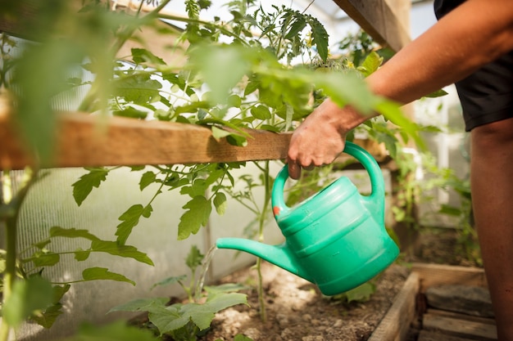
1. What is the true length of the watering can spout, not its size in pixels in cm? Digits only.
19.4
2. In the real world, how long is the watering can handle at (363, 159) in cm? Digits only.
21.6
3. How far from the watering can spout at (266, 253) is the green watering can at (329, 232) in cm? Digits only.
13.0
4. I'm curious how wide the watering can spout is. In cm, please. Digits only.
2.8
